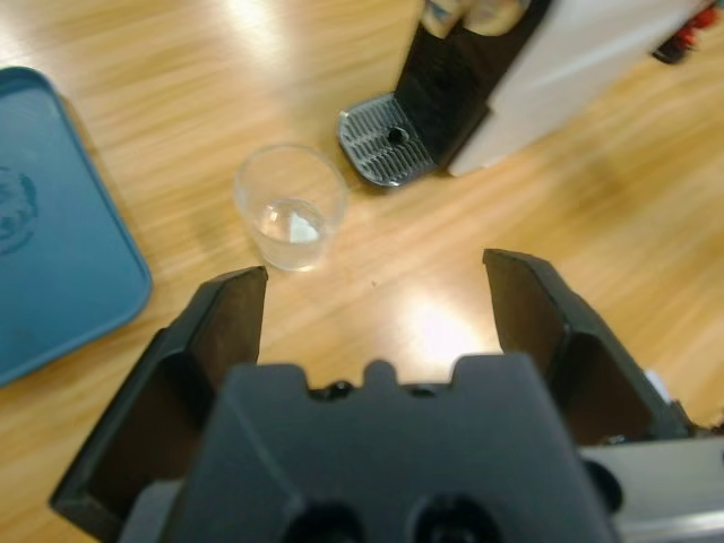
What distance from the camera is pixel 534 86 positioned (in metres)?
0.23

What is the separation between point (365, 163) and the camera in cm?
30.3

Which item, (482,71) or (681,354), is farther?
(681,354)

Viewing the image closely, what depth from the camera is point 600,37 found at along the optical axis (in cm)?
21.4

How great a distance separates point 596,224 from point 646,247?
71 mm

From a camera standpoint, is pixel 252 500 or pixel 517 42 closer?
pixel 252 500

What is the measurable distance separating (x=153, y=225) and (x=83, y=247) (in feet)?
0.17

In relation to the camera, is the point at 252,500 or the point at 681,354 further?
the point at 681,354

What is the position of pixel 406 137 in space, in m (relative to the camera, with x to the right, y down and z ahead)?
(0.035, -0.146, 0.315)

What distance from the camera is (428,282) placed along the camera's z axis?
319 mm

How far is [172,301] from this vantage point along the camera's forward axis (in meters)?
0.27

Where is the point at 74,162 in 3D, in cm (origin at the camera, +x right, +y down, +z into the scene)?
(-24.0, -10.6, 26.7)

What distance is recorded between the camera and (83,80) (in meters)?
0.28

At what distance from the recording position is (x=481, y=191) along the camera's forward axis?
13.81 inches

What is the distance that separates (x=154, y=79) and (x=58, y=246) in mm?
166

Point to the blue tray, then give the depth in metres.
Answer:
[50,256], 0.253 metres

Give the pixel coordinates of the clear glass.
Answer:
(290, 205)

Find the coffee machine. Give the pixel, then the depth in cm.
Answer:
[567, 57], 21.5 cm

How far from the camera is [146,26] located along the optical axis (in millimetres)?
302

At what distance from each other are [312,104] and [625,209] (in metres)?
0.37
